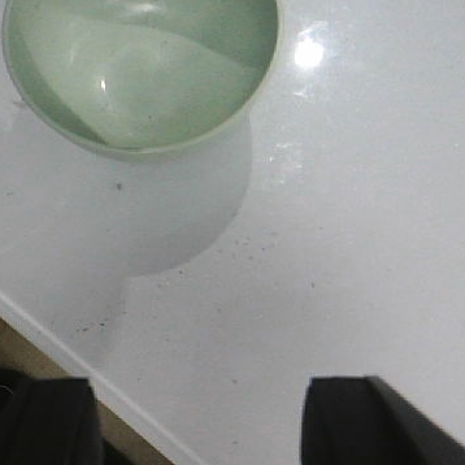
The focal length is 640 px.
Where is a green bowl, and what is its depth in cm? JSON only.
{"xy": [135, 53], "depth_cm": 37.6}
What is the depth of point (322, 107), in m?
0.367
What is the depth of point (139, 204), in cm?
35.3
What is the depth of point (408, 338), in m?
0.332
